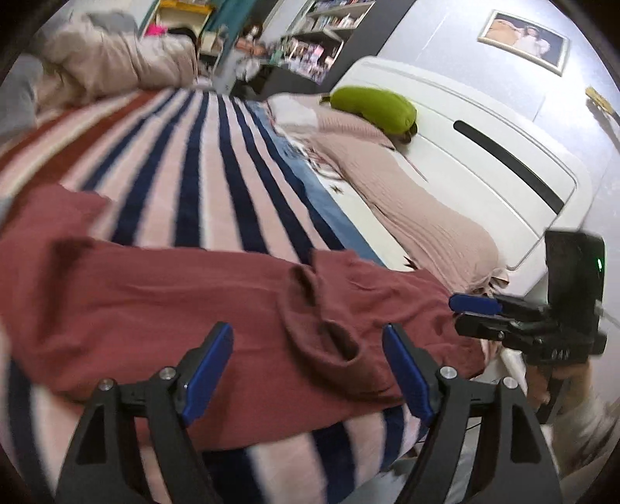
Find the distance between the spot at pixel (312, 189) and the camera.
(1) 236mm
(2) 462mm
2
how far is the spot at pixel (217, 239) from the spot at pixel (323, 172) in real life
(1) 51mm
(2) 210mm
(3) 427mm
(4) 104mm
3
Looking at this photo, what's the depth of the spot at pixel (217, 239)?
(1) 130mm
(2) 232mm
2
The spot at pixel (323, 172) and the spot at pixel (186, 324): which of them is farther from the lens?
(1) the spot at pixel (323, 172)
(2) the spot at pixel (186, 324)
1
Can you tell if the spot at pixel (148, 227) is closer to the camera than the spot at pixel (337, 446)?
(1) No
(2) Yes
1
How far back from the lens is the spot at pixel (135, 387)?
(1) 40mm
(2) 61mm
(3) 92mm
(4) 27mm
2
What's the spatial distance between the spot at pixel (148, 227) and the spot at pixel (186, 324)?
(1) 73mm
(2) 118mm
2
